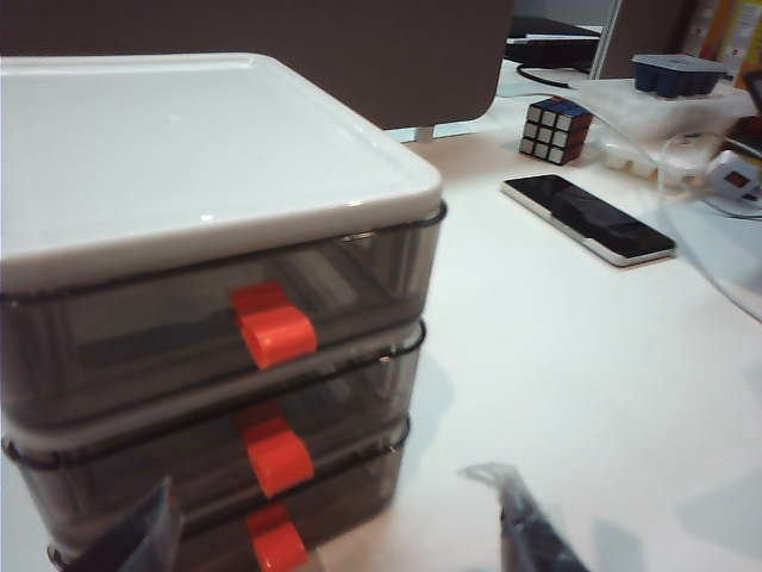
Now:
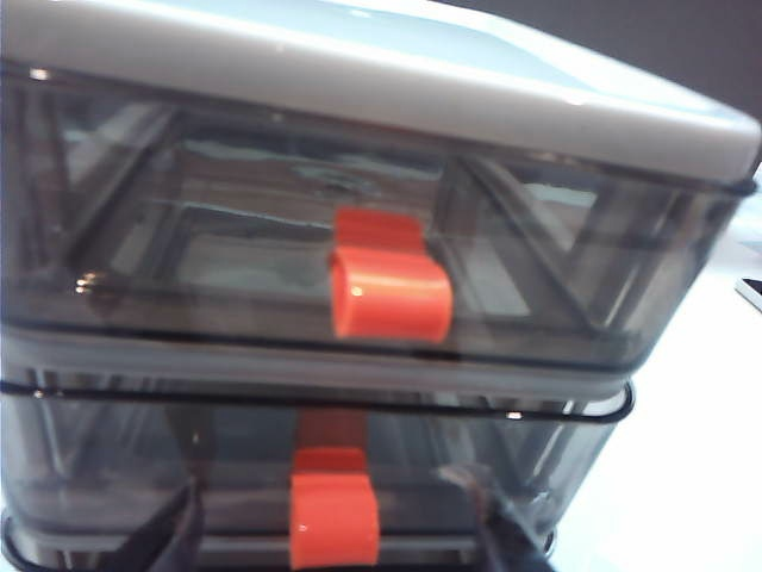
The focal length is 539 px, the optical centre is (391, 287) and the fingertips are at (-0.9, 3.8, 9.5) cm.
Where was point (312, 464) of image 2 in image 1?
[257, 436]
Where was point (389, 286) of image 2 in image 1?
[280, 332]
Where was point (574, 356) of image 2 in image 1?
[387, 320]
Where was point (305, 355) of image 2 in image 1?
[239, 376]
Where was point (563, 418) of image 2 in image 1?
[394, 354]
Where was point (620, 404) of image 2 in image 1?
[420, 335]
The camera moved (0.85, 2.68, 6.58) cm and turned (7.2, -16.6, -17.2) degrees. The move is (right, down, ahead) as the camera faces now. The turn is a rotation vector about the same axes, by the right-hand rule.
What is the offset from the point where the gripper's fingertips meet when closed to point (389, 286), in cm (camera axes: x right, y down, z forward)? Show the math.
Same point in image 1: (280, 332)
Lens distortion: small
With the camera's turn undone = (280, 332) rotated by (-7.2, 16.6, 17.2) degrees = (417, 387)
Disparity in y = 387 - 286 = 101 px
Pixels from centre = 387 - 287 = 100 px
Depth = (focal length * move down - pixels from centre * move ahead) / disparity = (539 * 2.68 - 100 * 6.58) / 101 = (1444.52 - 658) / 101 = 786.52 / 101 = 7.8 cm
Right of the camera = (x - centre x) * depth / focal length = (389 - 391) * 7.8 / 539 = 0.0 cm
Down from the camera = (y - centre y) * depth / focal length = (286 - 287) * 7.8 / 539 = 0.0 cm
From the fingertips = (right, down, depth) - fingertips = (0.0, 0.0, 7.8) - (-0.9, 3.8, 9.5) = (0.9, -3.8, -1.7) cm
Would closing now pinch that exact spot? no
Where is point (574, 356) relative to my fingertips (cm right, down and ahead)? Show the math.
Same point in image 1: (387, 320)
Lens distortion: small
With the camera's turn undone = (387, 320) rotated by (-7.2, 16.6, 17.2) degrees = (525, 412)
Disparity in y = 412 - 356 = 56 px
Pixels from centre = 412 - 287 = 125 px
Depth = (focal length * move down - pixels from centre * move ahead) / disparity = (539 * 2.68 - 125 * 6.58) / 56 = (1444.52 - 822.5) / 56 = 622.02 / 56 = 11.1 cm
Right of the camera = (x - centre x) * depth / focal length = (574 - 391) * 11.1 / 539 = 3.8 cm
Down from the camera = (y - centre y) * depth / focal length = (356 - 287) * 11.1 / 539 = 1.4 cm
From the fingertips = (right, down, depth) - fingertips = (3.8, 1.4, 11.1) - (-0.9, 3.8, 9.5) = (4.7, -2.4, 1.6) cm
Would closing now pinch that exact spot? no
